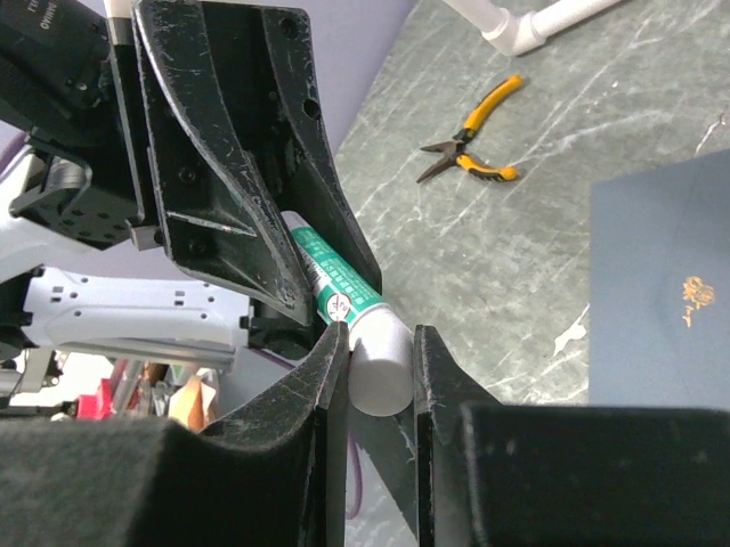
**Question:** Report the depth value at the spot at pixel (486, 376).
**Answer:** 449 millimeters

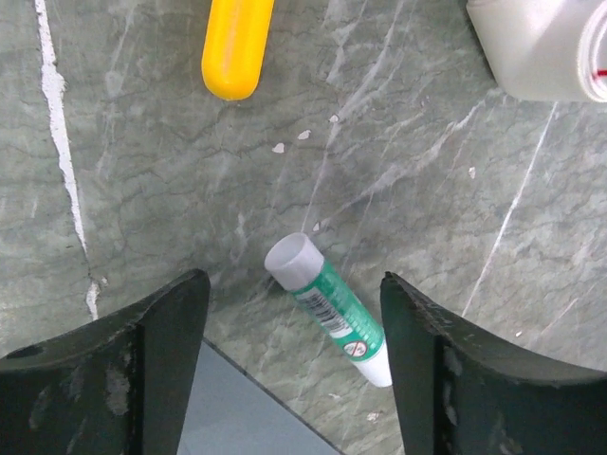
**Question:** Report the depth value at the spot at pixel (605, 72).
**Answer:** 127 millimeters

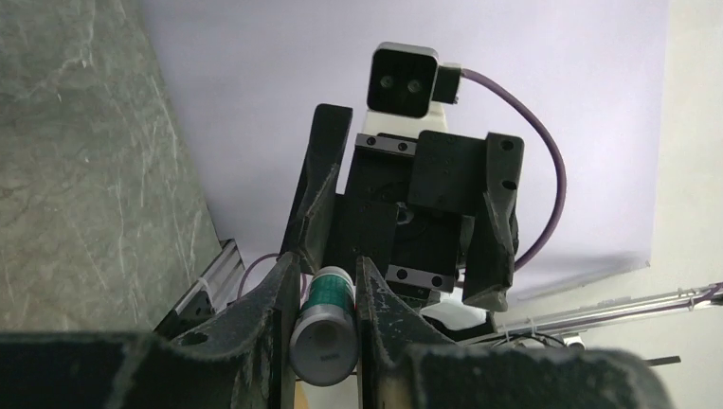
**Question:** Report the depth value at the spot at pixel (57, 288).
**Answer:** 357 millimeters

